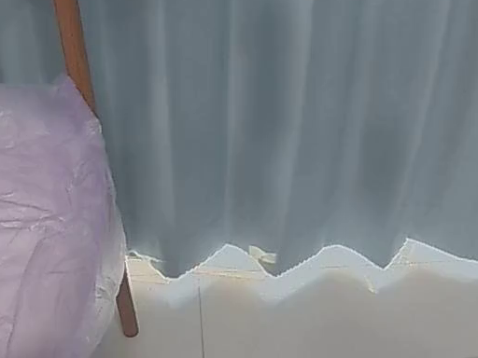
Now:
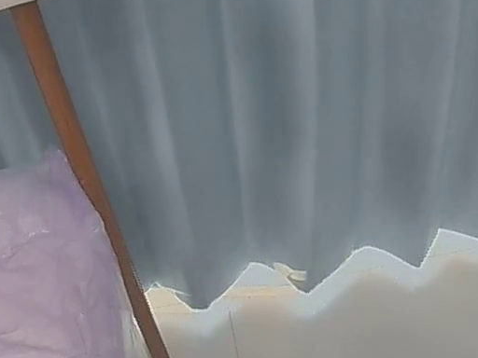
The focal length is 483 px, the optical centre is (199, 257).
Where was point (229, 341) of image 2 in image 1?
[195, 313]
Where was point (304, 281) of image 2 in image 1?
[274, 264]
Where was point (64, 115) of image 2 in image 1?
[77, 56]
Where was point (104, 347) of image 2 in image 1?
[87, 207]
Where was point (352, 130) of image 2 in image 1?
[335, 127]
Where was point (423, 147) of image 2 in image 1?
[399, 151]
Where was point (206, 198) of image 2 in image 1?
[192, 168]
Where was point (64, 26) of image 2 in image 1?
out of view
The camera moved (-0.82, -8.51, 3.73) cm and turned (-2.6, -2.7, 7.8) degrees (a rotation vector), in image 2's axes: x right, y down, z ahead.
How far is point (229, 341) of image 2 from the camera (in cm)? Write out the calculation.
Same point in image 1: (195, 313)
Lens distortion: small
With the camera's turn undone = (195, 313) rotated by (2.6, 2.7, -7.8) degrees = (224, 289)
Parallax in y = 289 − 341 = -52 px
Pixels from centre = 289 − 257 = 32 px
Depth = (focal length × move down − pixels from centre × move ahead) / parallax = (483 × (-8.51) − 32 × 3.73) / (-52) = (-4110.33 − 119.36) / (-52) = -4229.69 / (-52) = 81.3 cm
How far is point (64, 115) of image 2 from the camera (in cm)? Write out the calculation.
Same point in image 1: (77, 56)
Lens distortion: too large to triangulate
Depth by eye ≈ 47.3 cm
